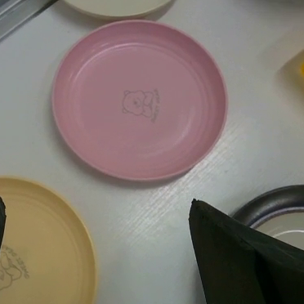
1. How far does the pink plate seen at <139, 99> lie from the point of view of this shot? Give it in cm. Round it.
I'd estimate 39 centimeters.
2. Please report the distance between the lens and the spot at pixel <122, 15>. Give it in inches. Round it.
I'd say 16 inches.
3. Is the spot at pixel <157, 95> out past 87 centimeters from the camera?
nope
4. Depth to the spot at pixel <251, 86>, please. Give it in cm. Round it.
I'd estimate 42 centimeters.
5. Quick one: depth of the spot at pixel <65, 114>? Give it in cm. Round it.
It's 36 centimeters away.
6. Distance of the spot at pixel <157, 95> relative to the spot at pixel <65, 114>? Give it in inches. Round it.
My estimate is 4 inches.
